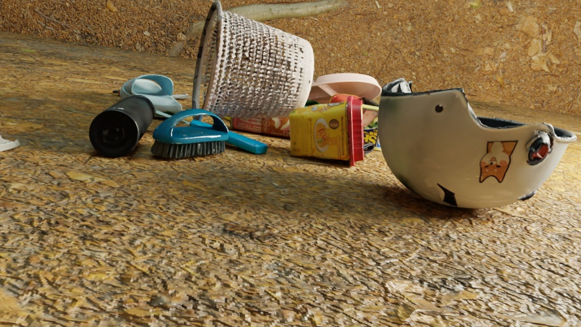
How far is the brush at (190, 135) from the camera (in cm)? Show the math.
Opposite edges: (153, 137), (228, 129)
True size parallel to the image plane ≈ 11.4 cm
Apparent size = √((228 - 153)² + (137 - 129)²) = 75 px
Focal length ≈ 600 px
Depth = focal length · true size / apparent size = 600 · 11.4 / 75 = 91.2 cm
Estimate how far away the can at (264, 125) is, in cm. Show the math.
Opposite edges: (230, 124), (289, 126)
True size parallel to the image plane ≈ 11.8 cm
Apparent size = √((289 - 230)² + (126 - 124)²) = 59 px
Depth = focal length · true size / apparent size = 600 · 11.8 / 59 = 120.0 cm
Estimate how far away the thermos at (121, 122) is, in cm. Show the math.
Opposite edges: (89, 125), (149, 125)
True size parallel to the image plane ≈ 9.4 cm
Apparent size = 149 - 89 = 60 px
Depth = focal length · true size / apparent size = 600 · 9.4 / 60 = 94.0 cm
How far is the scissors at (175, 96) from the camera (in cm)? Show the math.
Opposite edges: (111, 92), (189, 96)
True size parallel to the image plane ≈ 19.2 cm
Apparent size = √((189 - 111)² + (96 - 92)²) = 78 px
Depth = focal length · true size / apparent size = 600 · 19.2 / 78 = 147.7 cm
